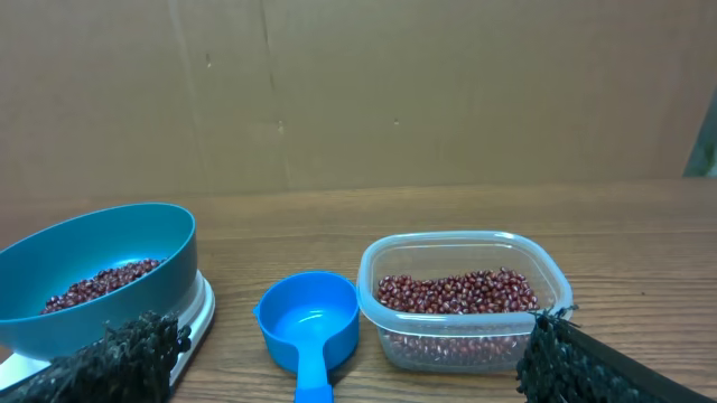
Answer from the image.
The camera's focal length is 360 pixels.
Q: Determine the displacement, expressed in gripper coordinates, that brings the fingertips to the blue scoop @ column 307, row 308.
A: Left: 48 mm / down: 170 mm / forward: 203 mm.
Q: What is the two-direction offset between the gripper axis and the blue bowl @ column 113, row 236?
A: Left: 254 mm / down: 120 mm.
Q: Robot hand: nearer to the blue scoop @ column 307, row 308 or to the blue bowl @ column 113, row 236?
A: The blue scoop.
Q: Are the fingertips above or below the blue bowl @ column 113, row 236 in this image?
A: Below.
